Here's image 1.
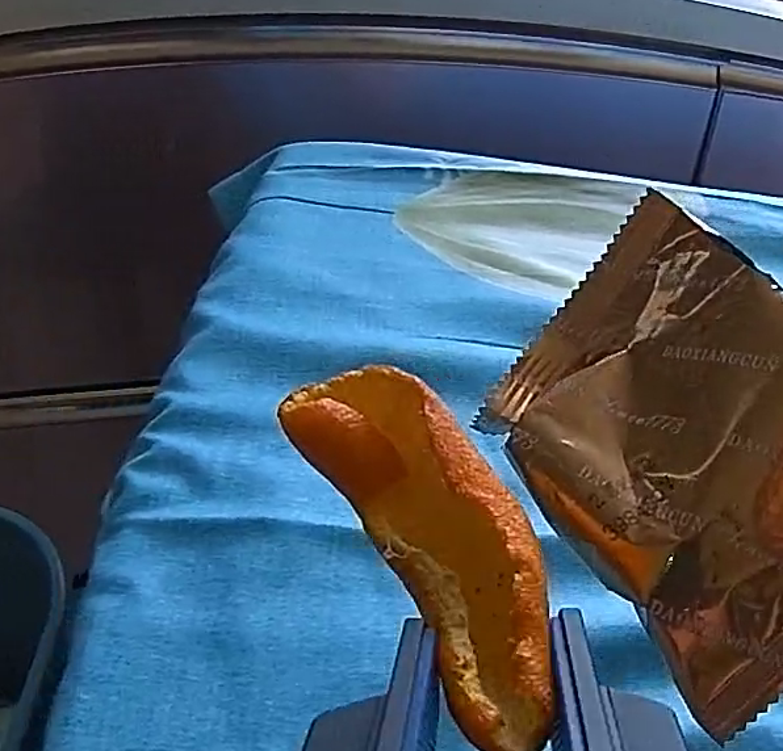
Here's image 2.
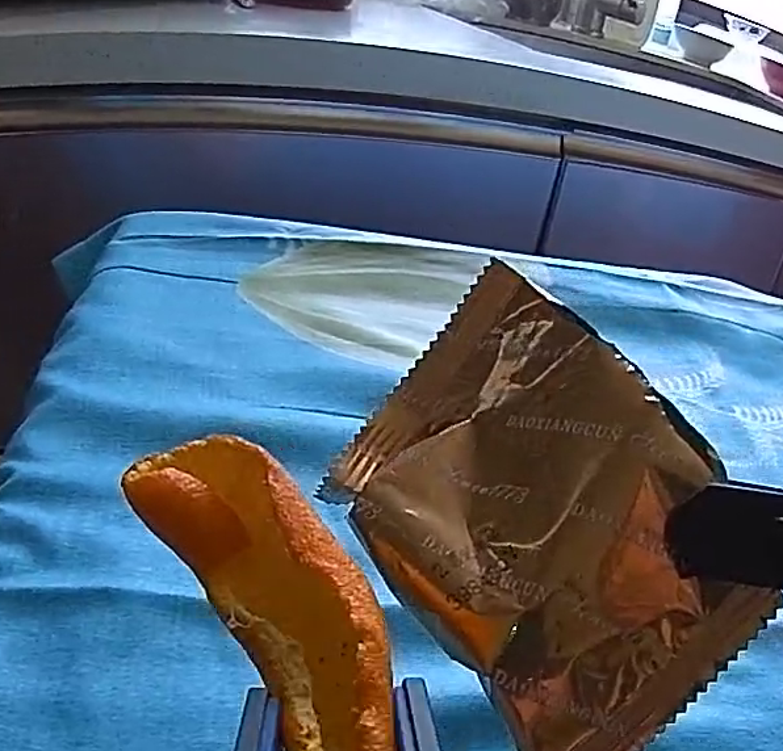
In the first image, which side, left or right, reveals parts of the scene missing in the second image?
left
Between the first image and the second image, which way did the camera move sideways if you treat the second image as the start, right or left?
left
